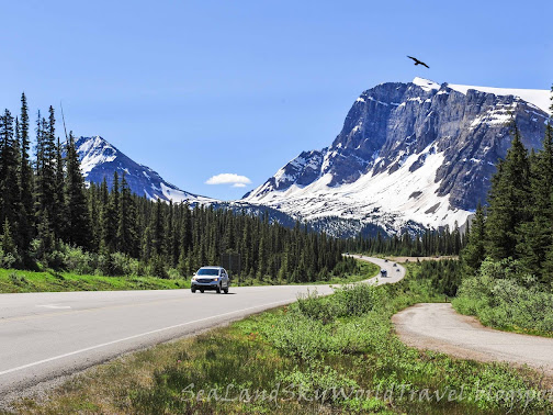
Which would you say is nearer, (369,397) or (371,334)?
(369,397)

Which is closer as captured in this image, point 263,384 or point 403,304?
point 263,384

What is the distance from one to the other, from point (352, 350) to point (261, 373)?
3751mm

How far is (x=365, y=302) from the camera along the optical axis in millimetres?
23005

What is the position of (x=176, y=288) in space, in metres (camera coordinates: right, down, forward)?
(-9.40, 7.54, 45.72)

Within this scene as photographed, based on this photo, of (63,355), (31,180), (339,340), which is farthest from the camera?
(31,180)

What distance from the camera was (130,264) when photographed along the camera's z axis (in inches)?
1964

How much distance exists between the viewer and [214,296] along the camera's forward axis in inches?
1190

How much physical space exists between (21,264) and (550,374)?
33.0 meters

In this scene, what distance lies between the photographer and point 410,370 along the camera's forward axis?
32.1 feet

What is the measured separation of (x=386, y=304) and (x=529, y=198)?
834 inches

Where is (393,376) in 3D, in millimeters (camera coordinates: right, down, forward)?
(2061, 2978, 8820)

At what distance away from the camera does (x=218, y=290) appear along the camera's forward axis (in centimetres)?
3547

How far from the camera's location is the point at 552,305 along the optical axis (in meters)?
19.2

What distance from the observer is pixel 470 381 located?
8913mm

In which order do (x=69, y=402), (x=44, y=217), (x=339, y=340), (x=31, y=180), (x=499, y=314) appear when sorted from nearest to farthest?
(x=69, y=402)
(x=339, y=340)
(x=499, y=314)
(x=44, y=217)
(x=31, y=180)

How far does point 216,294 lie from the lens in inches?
1307

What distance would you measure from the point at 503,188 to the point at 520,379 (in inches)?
1439

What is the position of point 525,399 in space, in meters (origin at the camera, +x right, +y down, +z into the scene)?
(3.77, 2.91, 7.68)

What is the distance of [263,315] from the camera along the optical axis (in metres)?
20.1

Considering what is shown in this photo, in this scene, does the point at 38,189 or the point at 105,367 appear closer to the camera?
the point at 105,367

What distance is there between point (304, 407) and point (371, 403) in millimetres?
964

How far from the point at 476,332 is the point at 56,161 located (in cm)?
5736
